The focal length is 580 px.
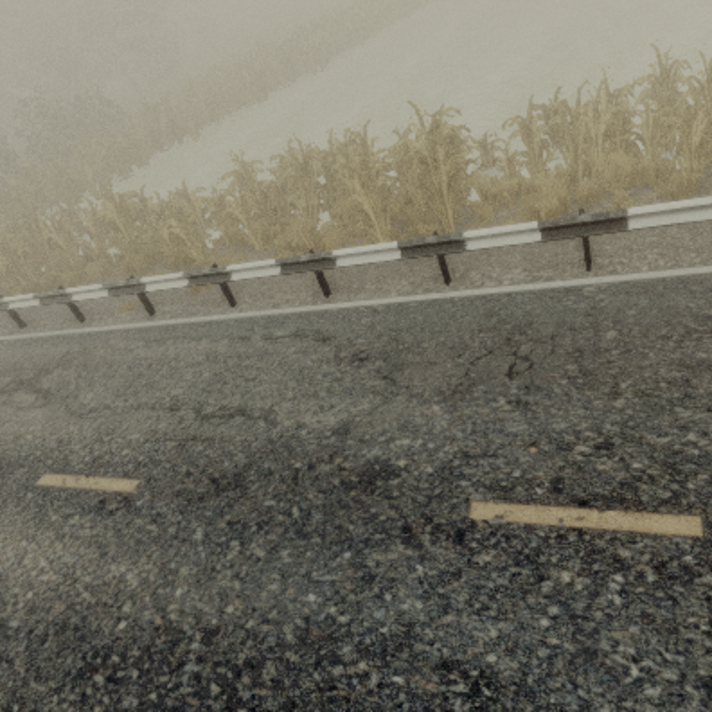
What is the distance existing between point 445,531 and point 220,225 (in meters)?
10.2

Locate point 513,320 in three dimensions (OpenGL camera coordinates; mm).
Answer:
(1961, 450, -7140)

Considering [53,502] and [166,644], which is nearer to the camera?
[166,644]

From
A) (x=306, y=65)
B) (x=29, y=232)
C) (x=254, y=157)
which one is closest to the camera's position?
(x=29, y=232)

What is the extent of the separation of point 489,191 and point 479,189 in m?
0.31

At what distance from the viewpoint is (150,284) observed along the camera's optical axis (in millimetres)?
10508

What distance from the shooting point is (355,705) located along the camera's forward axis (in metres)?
4.28

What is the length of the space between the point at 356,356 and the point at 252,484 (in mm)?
2197

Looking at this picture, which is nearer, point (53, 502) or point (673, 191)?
point (53, 502)

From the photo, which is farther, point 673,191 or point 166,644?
point 673,191

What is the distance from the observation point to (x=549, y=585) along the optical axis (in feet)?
14.6

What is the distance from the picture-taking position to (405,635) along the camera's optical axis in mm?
4534

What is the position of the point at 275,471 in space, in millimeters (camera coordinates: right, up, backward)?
(-874, -1257, -6377)

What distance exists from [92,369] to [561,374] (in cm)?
769

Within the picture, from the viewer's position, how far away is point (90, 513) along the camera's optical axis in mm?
6890

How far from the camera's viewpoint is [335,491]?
587 centimetres

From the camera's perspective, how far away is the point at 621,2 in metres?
20.8

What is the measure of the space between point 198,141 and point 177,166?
2237 mm

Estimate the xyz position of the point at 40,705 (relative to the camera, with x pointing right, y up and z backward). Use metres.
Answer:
(-2.76, -3.04, -5.20)

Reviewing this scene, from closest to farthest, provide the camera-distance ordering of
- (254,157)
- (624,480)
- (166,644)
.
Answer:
(624,480)
(166,644)
(254,157)

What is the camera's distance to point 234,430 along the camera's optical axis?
720cm

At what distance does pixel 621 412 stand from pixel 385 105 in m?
18.6

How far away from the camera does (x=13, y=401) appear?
9859mm
